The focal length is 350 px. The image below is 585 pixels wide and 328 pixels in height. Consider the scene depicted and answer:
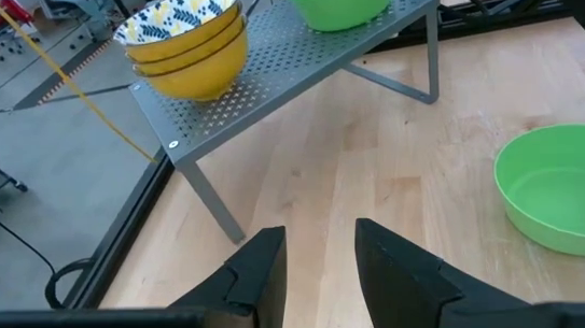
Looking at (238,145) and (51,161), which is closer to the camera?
(238,145)

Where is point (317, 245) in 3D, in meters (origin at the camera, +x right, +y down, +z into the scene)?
(0.025, 0.083, 0.352)

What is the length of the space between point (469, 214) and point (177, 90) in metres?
0.29

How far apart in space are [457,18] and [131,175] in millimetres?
1859

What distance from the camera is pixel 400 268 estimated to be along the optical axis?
7.2 centimetres

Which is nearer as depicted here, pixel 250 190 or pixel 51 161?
pixel 250 190

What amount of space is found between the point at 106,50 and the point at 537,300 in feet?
14.60

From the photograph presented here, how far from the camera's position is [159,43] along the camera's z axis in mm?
277

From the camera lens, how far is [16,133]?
294.8cm

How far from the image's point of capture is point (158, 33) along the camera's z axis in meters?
0.36

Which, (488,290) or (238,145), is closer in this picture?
(488,290)

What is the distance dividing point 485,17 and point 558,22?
0.09 meters

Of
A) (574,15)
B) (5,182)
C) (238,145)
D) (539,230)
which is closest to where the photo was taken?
(574,15)

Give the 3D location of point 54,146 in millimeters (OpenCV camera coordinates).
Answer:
(-1769, -128, 2526)

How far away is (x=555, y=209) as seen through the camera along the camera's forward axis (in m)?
0.30

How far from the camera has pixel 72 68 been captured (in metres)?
3.71

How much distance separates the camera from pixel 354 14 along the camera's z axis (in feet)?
1.14

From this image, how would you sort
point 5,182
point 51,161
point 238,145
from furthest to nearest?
point 51,161 → point 5,182 → point 238,145

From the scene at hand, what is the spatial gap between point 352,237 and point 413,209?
2.59 inches

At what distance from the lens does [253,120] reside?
318 mm

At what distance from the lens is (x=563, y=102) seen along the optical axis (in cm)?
38.2

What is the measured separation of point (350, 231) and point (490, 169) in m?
0.15

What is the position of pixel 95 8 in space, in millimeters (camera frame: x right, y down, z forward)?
(-2325, -1839, 4046)
